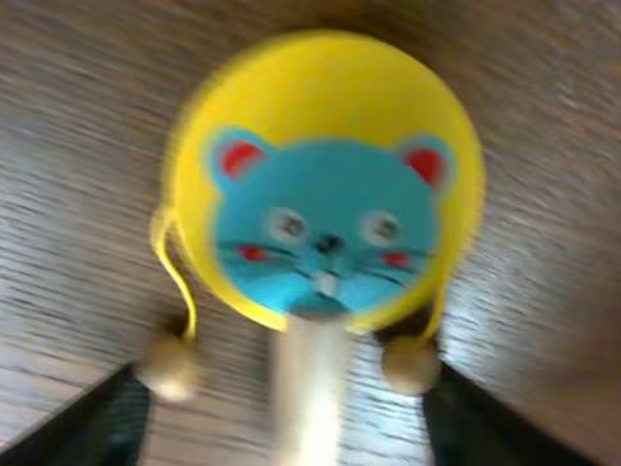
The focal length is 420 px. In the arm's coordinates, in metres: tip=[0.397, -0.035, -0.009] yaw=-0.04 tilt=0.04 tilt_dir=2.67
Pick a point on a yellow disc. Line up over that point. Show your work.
Yellow disc: at (322, 97)
Spot straight below the gripper: (284, 382)
Gap right in the image: about 0.005 m
Gap up in the image: about 0.063 m
Image right, in the arm's axes = (cos(yaw), sin(yaw)) = (cos(-0.04), sin(-0.04)) = (0.999, -0.040)
Image up, in the arm's axes = (-sin(yaw), cos(yaw)) = (0.040, 0.999)
Move = gap right * image right + gap up * image up = 0.005 * (0.999, -0.040) + 0.063 * (0.040, 0.999) = (0.008, 0.063) m
Target = tip + move = (0.397, -0.035) + (0.008, 0.063) = (0.405, 0.028) m
Distance to move = sqrt(0.008^2 + 0.063^2) = 0.064 m
Already lined up (within 0.02 m)? 0.064 >= 0.02, so no
